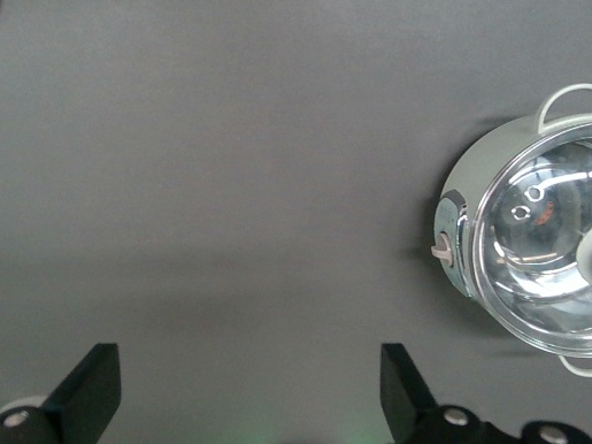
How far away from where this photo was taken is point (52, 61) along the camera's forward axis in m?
0.55

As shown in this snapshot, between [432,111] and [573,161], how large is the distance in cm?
16.0

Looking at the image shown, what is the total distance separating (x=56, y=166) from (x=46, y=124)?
57 mm

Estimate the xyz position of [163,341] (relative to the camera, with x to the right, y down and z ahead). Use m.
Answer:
(-0.193, 0.174, 0.647)

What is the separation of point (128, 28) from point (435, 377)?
625 millimetres

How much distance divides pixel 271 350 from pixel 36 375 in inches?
14.65

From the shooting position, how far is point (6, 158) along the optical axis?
58.8cm

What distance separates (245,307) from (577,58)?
20.47 inches

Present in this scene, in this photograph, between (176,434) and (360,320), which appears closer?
(360,320)

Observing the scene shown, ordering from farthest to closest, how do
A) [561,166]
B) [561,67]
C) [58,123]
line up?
[58,123] → [561,67] → [561,166]

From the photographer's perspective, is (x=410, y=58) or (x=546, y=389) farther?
(x=546, y=389)

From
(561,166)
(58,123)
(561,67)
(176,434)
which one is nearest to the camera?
(561,166)

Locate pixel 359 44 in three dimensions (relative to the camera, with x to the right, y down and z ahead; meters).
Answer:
(0.077, -0.216, 0.535)

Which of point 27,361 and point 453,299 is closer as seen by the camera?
point 453,299

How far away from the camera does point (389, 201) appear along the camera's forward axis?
1.912ft

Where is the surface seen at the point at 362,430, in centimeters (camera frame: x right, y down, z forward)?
(9.7, 30.5, 66.9)

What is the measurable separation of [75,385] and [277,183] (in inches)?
18.54

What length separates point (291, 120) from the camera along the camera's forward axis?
560mm

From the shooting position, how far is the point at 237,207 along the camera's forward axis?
23.32 inches

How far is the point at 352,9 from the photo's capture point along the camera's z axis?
0.53m

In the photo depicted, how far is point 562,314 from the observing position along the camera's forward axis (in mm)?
498

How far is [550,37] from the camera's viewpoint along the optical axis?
1.724 ft

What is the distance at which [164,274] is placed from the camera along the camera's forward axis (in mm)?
621
